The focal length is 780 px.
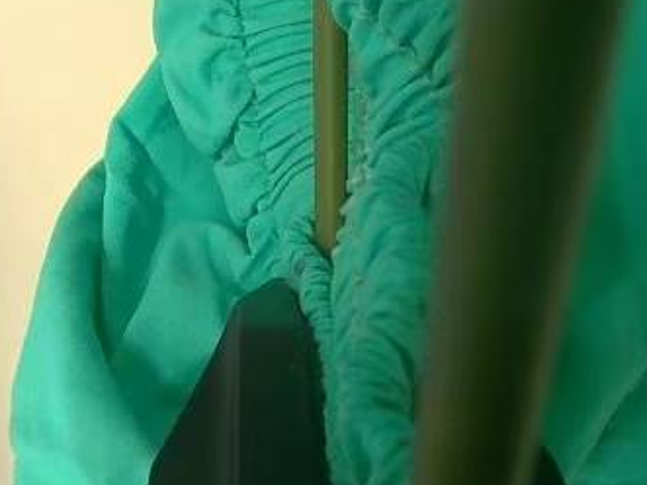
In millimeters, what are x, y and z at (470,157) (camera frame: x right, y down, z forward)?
(13, -8, 70)

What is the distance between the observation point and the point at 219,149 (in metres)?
0.12

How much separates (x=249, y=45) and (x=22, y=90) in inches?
8.89

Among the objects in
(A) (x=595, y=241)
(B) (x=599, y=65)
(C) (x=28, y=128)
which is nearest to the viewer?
(B) (x=599, y=65)

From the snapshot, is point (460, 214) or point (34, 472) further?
point (34, 472)

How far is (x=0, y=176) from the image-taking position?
1.087ft

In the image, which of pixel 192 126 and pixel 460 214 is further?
pixel 192 126

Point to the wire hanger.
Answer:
(321, 110)

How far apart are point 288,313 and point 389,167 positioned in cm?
1.8

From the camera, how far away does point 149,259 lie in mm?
126

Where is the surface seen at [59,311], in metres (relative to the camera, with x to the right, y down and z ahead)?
(-0.042, 0.011, 0.119)

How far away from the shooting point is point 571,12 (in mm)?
62

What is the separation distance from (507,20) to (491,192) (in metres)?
0.01

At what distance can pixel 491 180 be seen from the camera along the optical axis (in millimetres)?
69

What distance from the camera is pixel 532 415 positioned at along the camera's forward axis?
7.5 centimetres

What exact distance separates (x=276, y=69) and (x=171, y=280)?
1.44 inches

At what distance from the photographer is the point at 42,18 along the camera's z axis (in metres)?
0.30

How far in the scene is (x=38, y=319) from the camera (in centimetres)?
12.2
